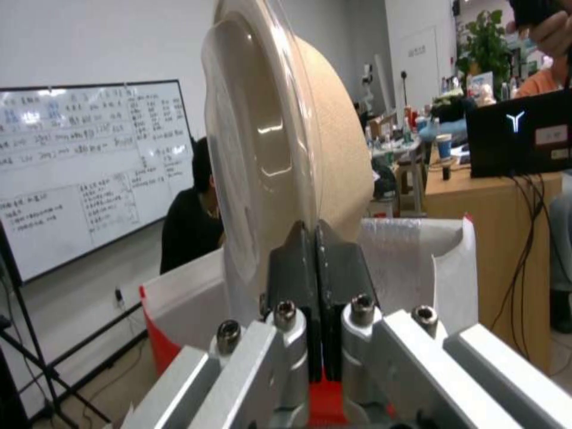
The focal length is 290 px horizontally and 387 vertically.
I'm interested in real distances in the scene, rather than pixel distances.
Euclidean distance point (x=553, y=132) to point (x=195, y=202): 1.61 metres
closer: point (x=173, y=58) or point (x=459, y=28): point (x=173, y=58)
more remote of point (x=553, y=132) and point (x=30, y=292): point (x=30, y=292)
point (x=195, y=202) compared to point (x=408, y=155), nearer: point (x=195, y=202)
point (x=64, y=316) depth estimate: 2.11 metres
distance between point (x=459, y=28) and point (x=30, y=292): 6.21 metres
